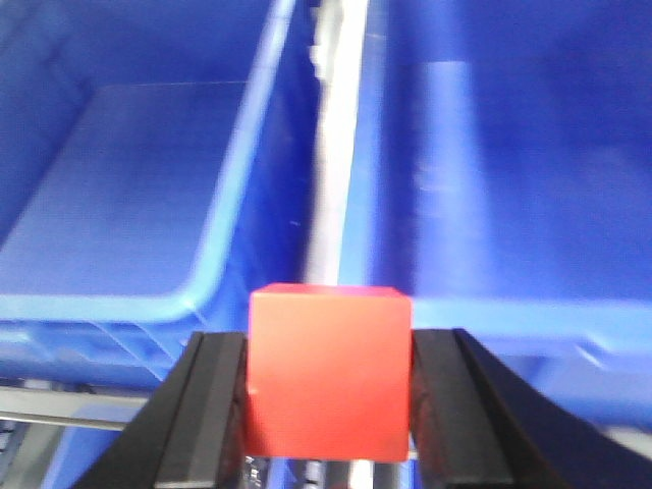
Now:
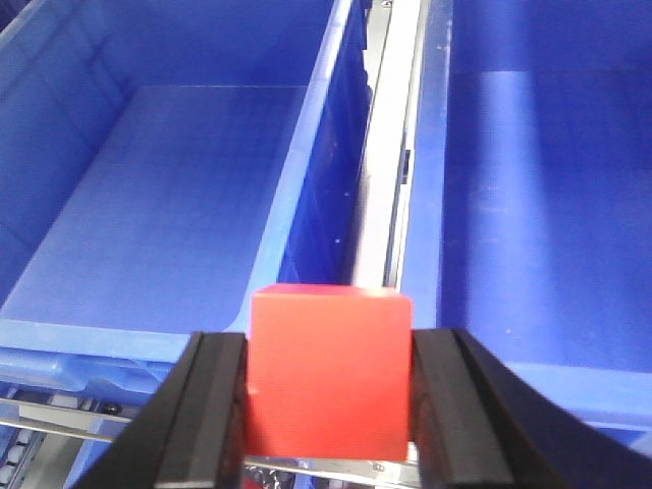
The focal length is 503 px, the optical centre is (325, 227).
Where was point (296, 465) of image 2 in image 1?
hidden
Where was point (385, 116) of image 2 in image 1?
[337, 107]
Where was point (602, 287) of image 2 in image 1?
[534, 252]
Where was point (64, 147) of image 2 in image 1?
[25, 145]
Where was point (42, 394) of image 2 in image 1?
[17, 380]
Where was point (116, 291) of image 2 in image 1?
[82, 281]
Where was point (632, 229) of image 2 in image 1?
[560, 200]
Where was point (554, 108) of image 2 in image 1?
[492, 94]
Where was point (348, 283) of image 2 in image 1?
[304, 261]
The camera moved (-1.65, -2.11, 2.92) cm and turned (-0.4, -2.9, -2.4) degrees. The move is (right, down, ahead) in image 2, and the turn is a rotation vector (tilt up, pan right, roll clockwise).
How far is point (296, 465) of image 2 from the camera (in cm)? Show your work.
Match in image 1: hidden, so can't triangulate
Estimated depth ≈ 34.6 cm
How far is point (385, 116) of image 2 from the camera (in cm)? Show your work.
Match in image 1: (337, 107)
Lens distortion: small
Corrected for the turn = (337, 107) rotated by (0.4, 2.9, 2.4) degrees = (368, 104)
Parallax in x = 368 - 385 = -17 px
Pixels from centre = 368 - 325 = 43 px
Depth = (focal length × move right - pixels from centre × move ahead) / parallax = (503 × (-1.65) - 43 × 2.92) / (-17) = (-829.95 - 125.56) / (-17) = -955.51 / (-17) = 56.2 cm
